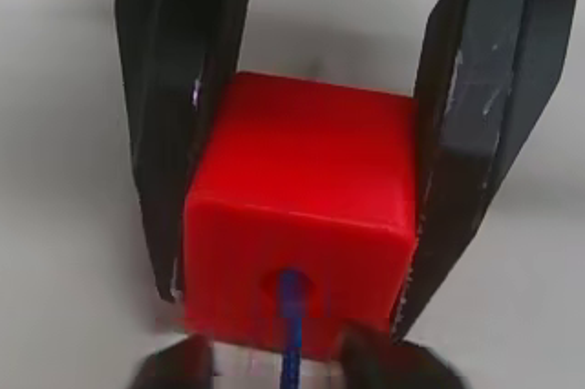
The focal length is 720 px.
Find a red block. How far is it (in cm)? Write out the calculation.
Pixel: (300, 187)
Endpoints: (186, 199), (414, 235)
Size in the image = √((414 − 186)² + (235 − 199)²) = 231 px
Actual size ≈ 2.9 cm
Depth = focal length × actual size / size in the image = 720 × 2.9 / 231 = 9.0 cm
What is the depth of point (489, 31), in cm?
8.8
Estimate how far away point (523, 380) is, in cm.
11.0
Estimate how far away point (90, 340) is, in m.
0.110
